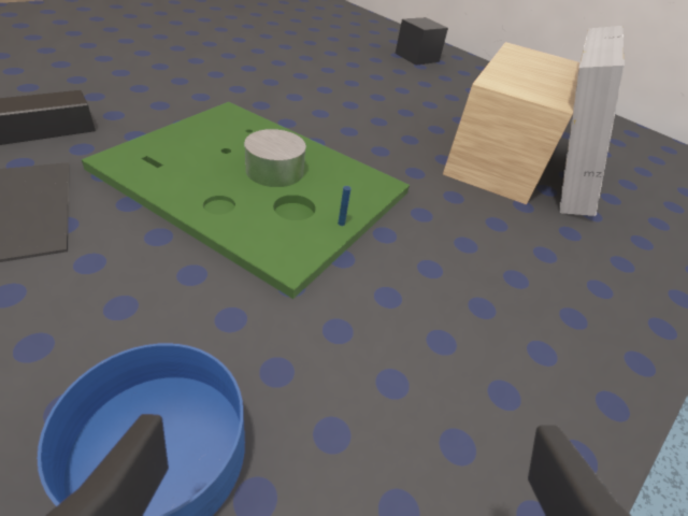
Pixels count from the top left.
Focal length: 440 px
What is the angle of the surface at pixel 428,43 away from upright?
0°
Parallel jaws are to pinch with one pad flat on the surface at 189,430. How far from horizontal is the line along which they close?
90°
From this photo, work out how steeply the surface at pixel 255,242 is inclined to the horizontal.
0°
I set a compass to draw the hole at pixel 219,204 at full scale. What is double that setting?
21 millimeters
